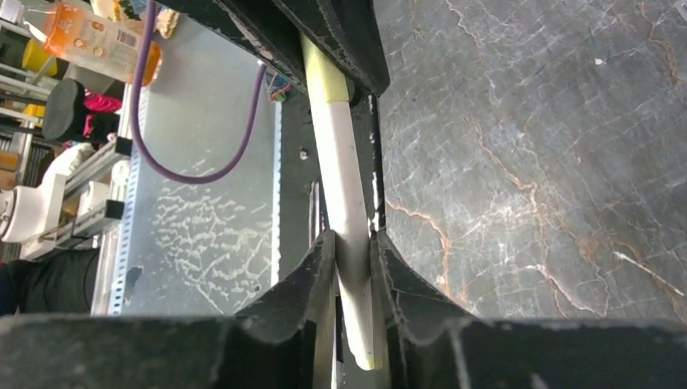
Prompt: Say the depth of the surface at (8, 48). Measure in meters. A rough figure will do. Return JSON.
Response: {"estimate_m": 4.16}

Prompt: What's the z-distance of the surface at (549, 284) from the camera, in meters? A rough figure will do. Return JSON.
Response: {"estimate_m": 0.24}

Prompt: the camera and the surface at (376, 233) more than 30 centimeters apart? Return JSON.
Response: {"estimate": false}

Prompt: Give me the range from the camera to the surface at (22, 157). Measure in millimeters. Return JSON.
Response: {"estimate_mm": 3041}

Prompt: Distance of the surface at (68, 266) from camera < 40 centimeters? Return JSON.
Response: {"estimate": false}

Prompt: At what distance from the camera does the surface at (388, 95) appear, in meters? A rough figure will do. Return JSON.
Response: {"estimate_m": 0.35}

